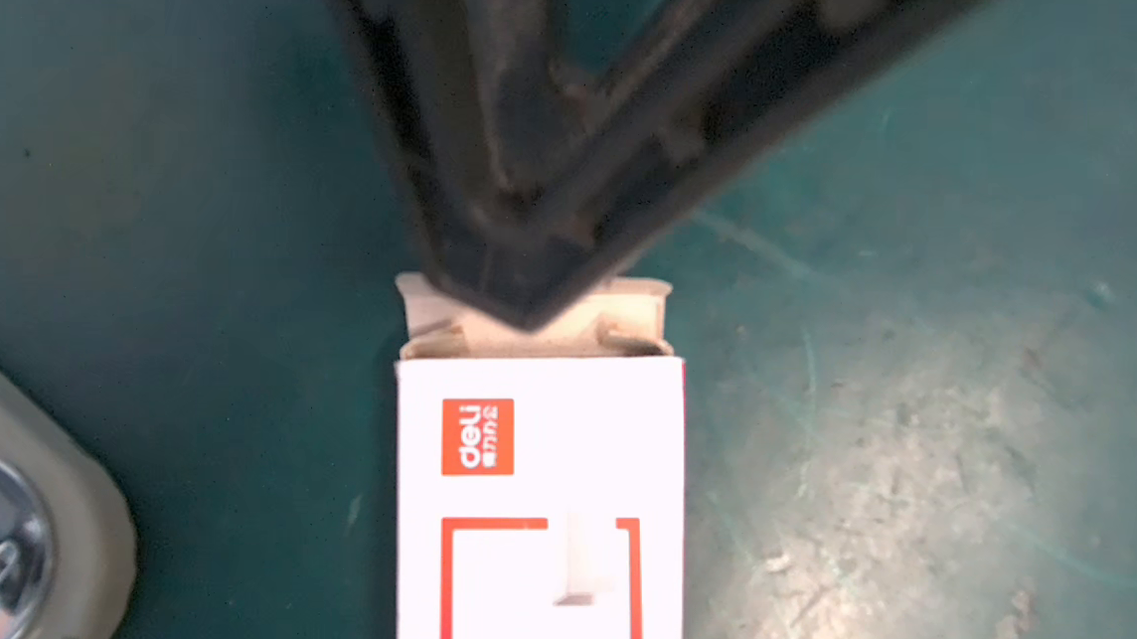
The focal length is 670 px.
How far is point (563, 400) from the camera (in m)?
0.084
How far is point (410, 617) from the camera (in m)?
0.083
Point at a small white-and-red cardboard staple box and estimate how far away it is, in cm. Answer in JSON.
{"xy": [538, 504], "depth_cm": 8.3}
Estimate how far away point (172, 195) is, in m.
0.107
